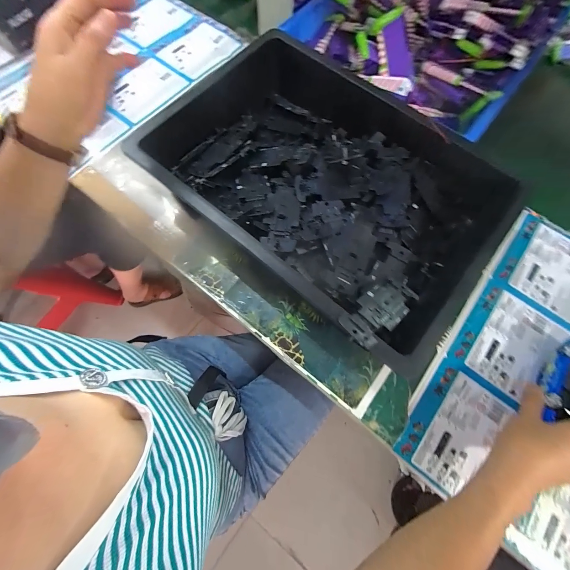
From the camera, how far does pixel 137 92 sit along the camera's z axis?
1.602 feet

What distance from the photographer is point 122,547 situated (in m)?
0.158

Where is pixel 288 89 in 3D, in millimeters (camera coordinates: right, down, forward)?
(6, -350, 464)

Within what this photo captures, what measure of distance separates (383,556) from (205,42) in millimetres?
867

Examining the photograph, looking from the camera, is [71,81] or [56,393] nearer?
[56,393]

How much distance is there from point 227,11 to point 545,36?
0.641m

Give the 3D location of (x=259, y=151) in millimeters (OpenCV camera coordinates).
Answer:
(-39, -208, 403)

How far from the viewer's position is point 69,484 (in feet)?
0.496

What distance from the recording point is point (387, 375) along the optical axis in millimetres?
350

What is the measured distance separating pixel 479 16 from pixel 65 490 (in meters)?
0.689

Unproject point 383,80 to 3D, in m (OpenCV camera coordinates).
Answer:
(0.157, -0.325, 0.413)

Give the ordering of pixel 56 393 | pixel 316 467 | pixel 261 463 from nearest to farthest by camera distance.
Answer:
pixel 56 393 < pixel 261 463 < pixel 316 467

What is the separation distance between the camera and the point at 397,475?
0.962m

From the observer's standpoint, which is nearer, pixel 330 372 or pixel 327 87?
pixel 330 372

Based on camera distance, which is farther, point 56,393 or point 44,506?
point 56,393

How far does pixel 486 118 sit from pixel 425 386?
43.7cm

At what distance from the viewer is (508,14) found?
390 millimetres

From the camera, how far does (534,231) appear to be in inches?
16.77

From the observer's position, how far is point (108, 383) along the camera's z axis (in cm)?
22.7

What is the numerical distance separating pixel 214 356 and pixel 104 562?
1.255 ft

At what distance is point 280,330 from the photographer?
0.368 metres

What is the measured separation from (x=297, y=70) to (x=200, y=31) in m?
0.284

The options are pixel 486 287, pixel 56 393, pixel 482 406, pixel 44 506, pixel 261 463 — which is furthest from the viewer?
pixel 261 463
